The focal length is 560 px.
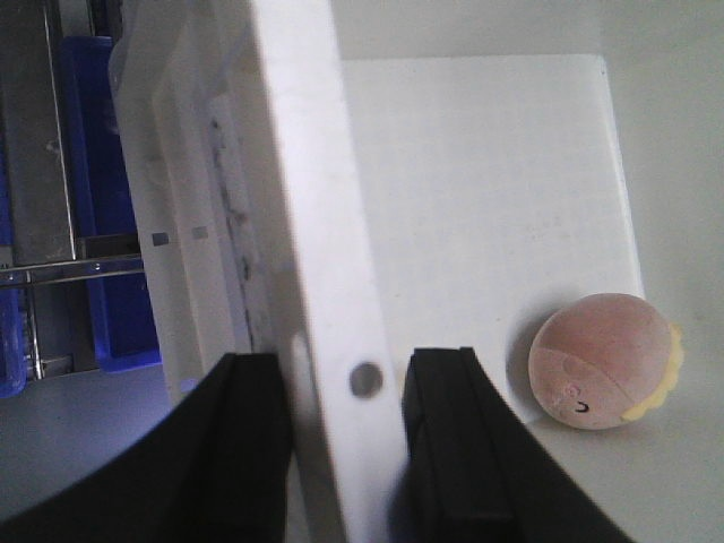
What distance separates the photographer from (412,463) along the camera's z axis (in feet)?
0.283

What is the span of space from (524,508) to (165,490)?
0.141 ft

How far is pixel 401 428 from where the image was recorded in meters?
0.088

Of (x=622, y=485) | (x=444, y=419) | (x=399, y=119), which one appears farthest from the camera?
(x=399, y=119)

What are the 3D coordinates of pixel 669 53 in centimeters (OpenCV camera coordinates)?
(22.0, -13.3, 38.6)

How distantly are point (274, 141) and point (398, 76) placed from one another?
11.00 inches

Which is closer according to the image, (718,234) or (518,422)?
(518,422)

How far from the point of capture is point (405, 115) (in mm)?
350

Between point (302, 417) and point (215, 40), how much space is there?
83mm

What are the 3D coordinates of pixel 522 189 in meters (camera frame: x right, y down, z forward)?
(0.120, -0.040, 0.388)

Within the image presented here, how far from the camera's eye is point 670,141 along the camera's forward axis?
1.306ft

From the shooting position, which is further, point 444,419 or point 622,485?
point 622,485

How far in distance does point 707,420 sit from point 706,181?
0.523ft

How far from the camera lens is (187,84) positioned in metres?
0.170

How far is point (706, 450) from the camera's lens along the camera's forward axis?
0.303m

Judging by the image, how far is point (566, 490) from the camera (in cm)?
7.2

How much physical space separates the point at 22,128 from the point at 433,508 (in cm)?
34.4

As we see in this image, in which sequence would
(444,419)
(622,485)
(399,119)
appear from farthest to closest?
(399,119) → (622,485) → (444,419)

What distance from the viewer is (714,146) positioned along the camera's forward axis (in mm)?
375

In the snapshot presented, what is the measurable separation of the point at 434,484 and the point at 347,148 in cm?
5.2

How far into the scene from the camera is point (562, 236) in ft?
1.317

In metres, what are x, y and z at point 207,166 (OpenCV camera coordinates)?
(-0.039, -0.022, 0.155)

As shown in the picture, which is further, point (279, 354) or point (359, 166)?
point (359, 166)
